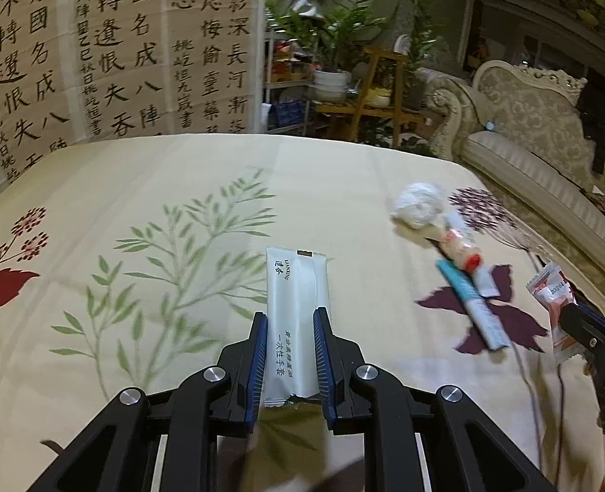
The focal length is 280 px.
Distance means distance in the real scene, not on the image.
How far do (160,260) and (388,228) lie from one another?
200 millimetres

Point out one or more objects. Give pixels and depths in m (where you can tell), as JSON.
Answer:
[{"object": "tissue wad", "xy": [418, 206], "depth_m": 0.240}, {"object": "red wrapper", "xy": [552, 289]}, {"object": "teal tube", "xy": [470, 303], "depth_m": 0.184}, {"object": "small bottle", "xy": [461, 252], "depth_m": 0.205}, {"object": "long sachet", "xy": [295, 319], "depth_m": 0.124}]

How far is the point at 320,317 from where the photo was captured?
11.3 cm

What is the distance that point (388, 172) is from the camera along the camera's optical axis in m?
0.339

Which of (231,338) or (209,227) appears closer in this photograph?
(231,338)

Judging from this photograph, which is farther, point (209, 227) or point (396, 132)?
point (396, 132)

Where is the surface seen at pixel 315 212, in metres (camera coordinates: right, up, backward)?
(0.012, 0.031, -0.259)

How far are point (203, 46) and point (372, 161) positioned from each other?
729 millimetres

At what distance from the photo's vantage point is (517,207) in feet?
3.915

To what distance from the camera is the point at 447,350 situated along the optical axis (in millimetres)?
161

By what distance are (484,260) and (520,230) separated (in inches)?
4.75

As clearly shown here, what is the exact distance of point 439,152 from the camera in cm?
144.0

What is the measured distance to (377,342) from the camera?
0.538 feet

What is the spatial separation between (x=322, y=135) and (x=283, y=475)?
1481mm

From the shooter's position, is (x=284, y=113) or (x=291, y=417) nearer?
(x=291, y=417)

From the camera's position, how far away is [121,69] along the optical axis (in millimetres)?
553

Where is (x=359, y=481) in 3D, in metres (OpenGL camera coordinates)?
(0.031, -0.118, -0.101)

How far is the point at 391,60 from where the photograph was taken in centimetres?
96.8
